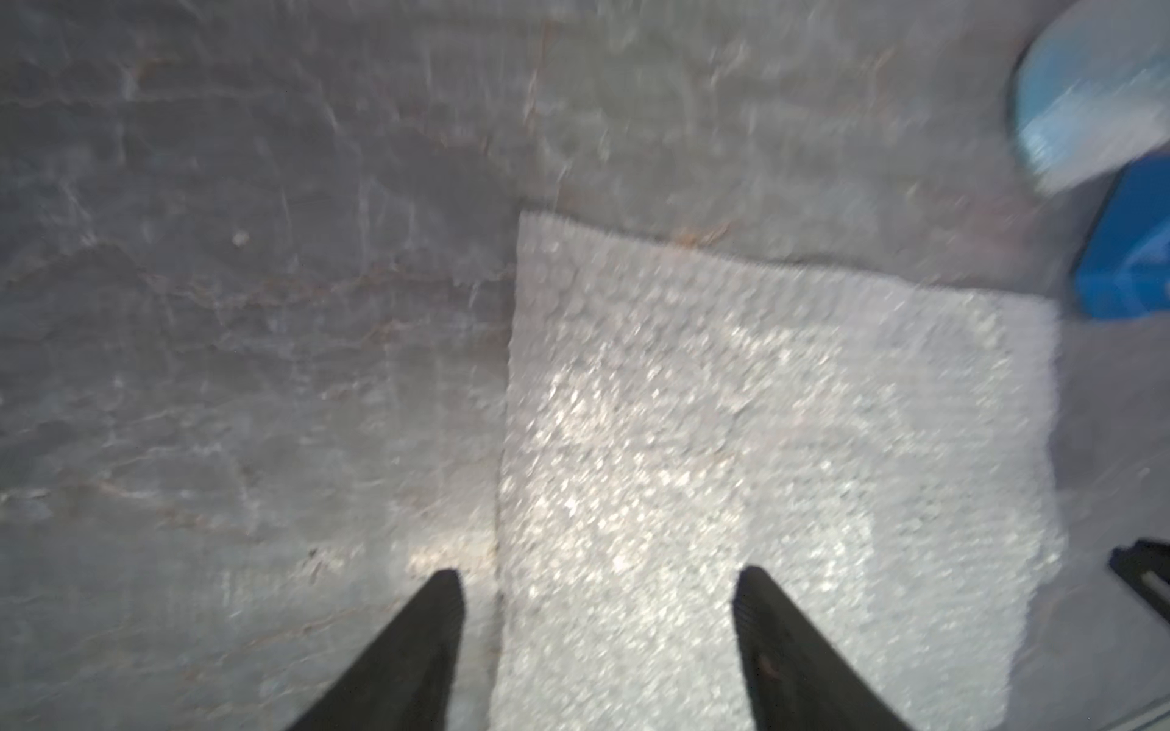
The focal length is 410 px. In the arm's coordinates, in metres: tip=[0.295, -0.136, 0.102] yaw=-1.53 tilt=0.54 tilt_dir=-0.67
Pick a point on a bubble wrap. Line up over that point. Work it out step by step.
Bubble wrap: pixel (798, 420)
Spot straight below the gripper: (516, 473)
Error right in the image: about 0.154 m
Error up in the image: about 0.011 m
Image right, in the arm's axes = (cos(yaw), sin(yaw)) = (cos(-1.53), sin(-1.53)) = (0.041, -0.999)
Image up, in the arm's axes = (-sin(yaw), cos(yaw)) = (0.999, 0.041)
Move = error right * image right + error up * image up = 0.154 * (0.041, -0.999) + 0.011 * (0.999, 0.041) = (0.017, -0.153) m
Target = tip + move = (0.295, -0.136) + (0.017, -0.153) = (0.312, -0.289) m
Distance to move = sqrt(0.017^2 + (-0.153)^2) = 0.154 m
Lined up already (within 0.02 m)? 0.154 >= 0.02, so no
